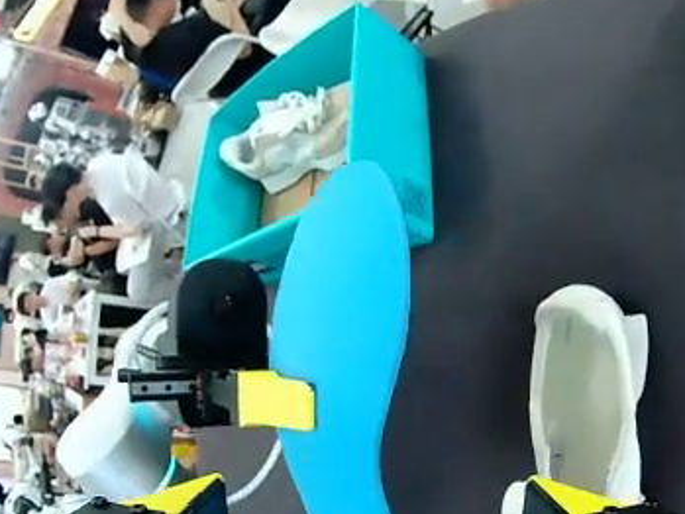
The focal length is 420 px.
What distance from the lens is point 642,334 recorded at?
0.905ft

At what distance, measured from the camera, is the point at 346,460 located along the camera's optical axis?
157mm

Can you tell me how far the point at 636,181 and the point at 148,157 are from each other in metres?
4.576

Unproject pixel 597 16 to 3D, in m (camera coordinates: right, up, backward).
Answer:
(0.292, 0.312, -0.370)

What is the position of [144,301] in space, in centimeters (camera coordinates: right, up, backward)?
(-116.4, -21.5, -222.2)

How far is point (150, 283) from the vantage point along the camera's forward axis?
214.2cm

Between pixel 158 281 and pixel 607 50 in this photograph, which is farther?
pixel 158 281

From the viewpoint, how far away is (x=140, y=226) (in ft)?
6.791

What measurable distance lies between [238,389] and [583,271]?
12.38 inches

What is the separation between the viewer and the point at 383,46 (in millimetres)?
476

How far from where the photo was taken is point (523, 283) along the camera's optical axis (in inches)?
14.87

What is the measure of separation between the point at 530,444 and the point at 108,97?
20.928 ft

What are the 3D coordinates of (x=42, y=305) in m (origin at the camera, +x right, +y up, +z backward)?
(-2.641, -0.275, -2.917)

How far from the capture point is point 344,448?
15.8 centimetres

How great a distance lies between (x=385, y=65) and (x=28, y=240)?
246.80 inches

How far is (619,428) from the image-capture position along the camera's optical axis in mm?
232

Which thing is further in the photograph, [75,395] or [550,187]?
[75,395]

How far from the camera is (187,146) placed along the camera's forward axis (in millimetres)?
3631

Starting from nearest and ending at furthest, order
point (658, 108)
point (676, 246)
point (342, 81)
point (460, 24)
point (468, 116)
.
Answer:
point (676, 246), point (658, 108), point (468, 116), point (460, 24), point (342, 81)

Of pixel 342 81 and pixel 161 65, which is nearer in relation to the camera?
pixel 342 81

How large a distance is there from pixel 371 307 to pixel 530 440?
275 millimetres

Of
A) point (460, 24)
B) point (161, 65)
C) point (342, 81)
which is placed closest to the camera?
point (460, 24)

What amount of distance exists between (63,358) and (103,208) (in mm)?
1054
